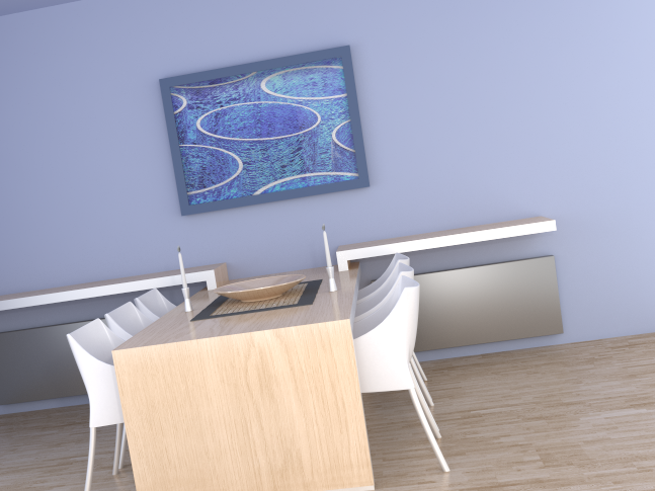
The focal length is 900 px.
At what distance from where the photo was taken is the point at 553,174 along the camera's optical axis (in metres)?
5.84

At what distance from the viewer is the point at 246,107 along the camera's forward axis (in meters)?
5.84

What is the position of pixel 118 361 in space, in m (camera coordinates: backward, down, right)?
(-3.68, 0.49, -0.87)

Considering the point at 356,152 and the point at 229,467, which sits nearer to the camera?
the point at 229,467

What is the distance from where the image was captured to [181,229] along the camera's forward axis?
5993mm

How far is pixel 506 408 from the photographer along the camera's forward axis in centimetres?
461

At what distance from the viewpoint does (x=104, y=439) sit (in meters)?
5.07

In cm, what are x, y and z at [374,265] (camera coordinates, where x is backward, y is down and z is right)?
(-594, 14, 30)

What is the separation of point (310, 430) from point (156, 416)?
0.65 metres

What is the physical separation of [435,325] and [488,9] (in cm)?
201

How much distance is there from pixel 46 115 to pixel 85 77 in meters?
0.38

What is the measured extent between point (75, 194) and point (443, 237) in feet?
8.16

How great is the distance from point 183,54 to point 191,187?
87cm

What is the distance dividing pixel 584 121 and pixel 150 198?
283cm

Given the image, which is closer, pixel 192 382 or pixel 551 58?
pixel 192 382

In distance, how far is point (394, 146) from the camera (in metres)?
5.88

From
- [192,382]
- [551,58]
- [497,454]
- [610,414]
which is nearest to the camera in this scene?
[192,382]

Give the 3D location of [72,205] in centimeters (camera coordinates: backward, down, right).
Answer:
(-602, -28, -174)

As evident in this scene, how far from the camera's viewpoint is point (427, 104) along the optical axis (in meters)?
5.84

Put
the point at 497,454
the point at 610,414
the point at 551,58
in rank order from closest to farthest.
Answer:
the point at 497,454
the point at 610,414
the point at 551,58

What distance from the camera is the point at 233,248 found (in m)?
5.98

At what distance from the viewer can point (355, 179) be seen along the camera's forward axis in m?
5.83

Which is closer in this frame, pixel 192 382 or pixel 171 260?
pixel 192 382
